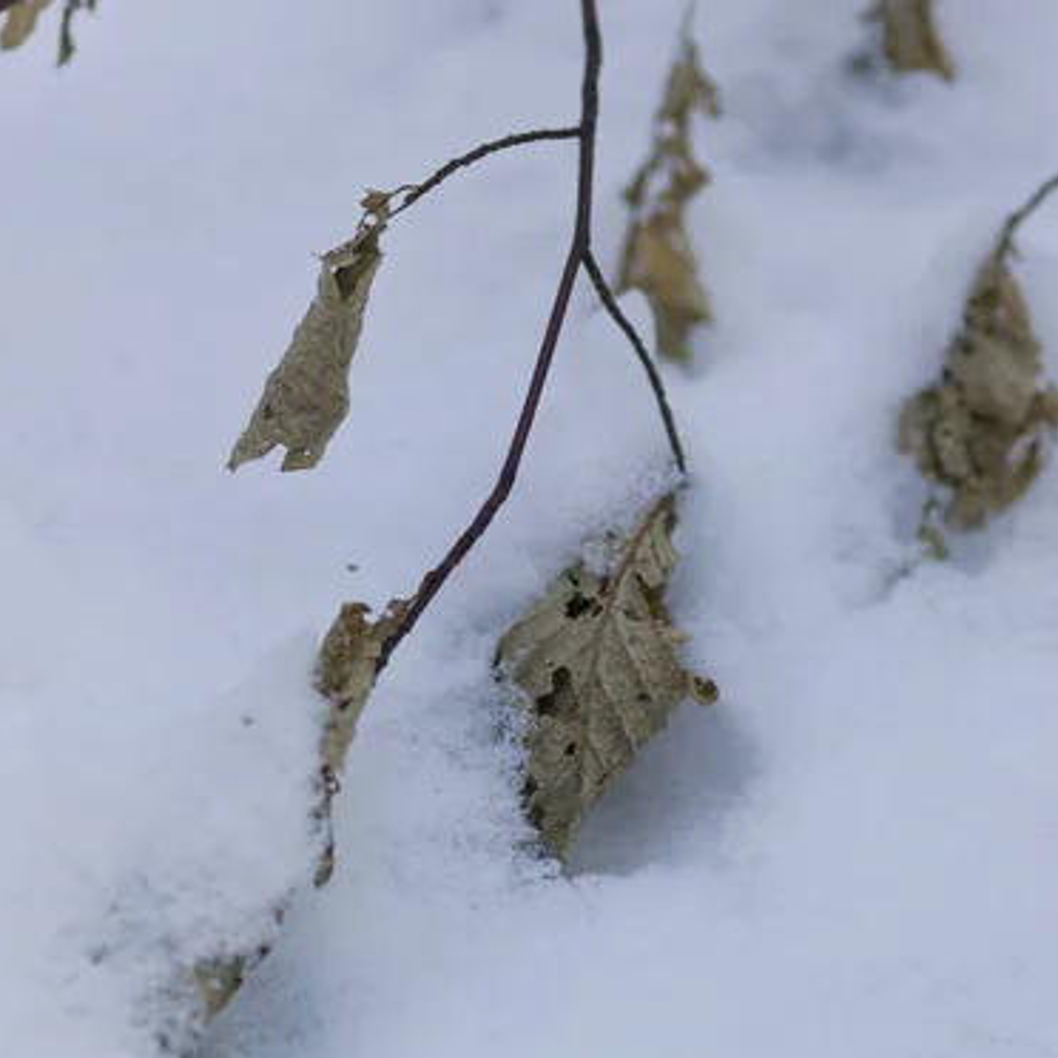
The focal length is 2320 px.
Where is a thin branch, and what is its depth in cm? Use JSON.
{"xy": [641, 354], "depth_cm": 38.8}
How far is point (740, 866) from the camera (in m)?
0.384
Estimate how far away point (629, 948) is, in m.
0.371
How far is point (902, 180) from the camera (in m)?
0.503
